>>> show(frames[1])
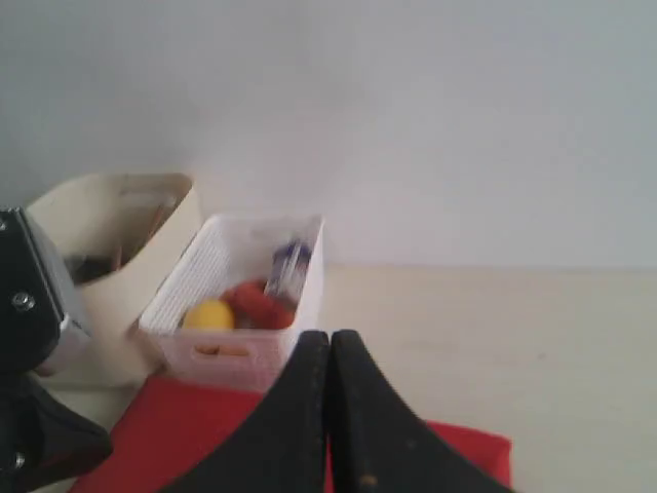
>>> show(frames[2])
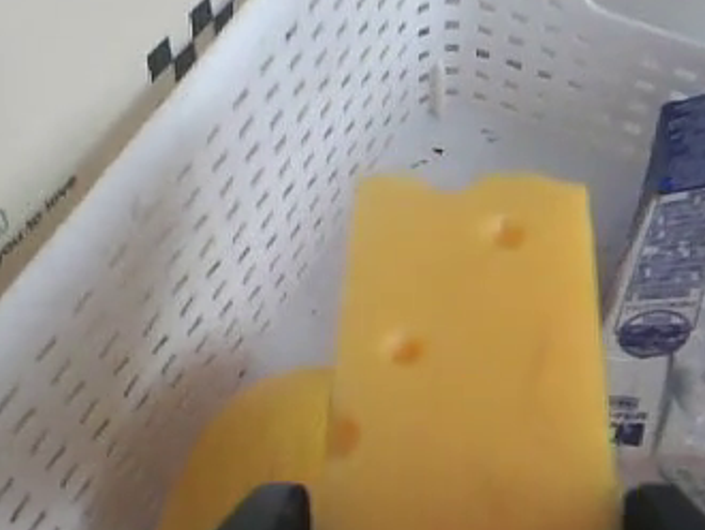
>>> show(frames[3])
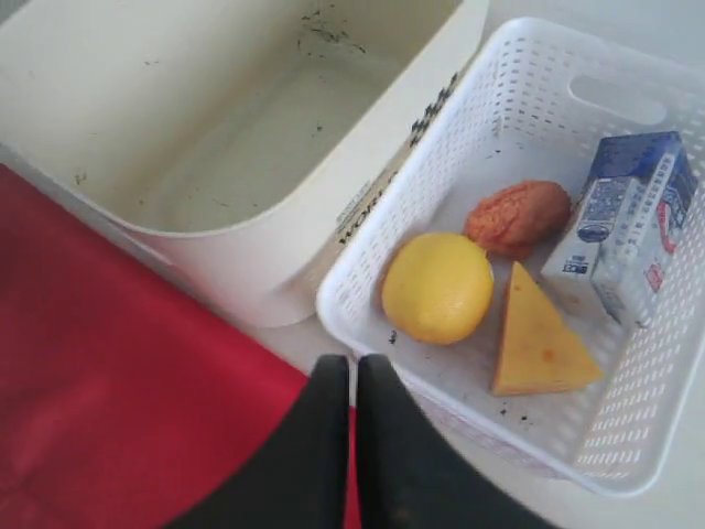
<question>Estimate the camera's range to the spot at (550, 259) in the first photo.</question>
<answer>Close to 607 mm.</answer>
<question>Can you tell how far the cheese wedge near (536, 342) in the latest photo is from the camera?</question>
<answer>280 mm from the camera.</answer>
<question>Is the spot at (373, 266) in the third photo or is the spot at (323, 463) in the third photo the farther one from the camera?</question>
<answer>My answer is the spot at (373, 266) in the third photo.</answer>
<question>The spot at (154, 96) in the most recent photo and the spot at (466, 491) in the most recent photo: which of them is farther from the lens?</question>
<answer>That would be the spot at (154, 96) in the most recent photo.</answer>
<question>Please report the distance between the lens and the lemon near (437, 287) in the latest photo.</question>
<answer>Around 277 mm.</answer>
